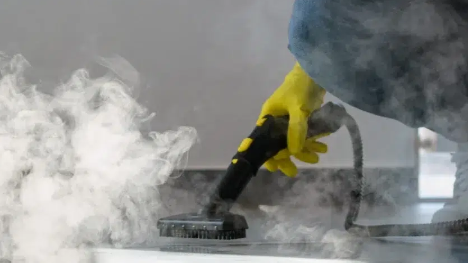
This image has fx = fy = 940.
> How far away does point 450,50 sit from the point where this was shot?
1.43 m
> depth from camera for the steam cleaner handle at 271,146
1.41 m
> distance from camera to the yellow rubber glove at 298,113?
1.44 m
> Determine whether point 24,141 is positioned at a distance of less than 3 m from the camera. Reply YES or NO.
YES
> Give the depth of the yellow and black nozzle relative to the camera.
1.37 m
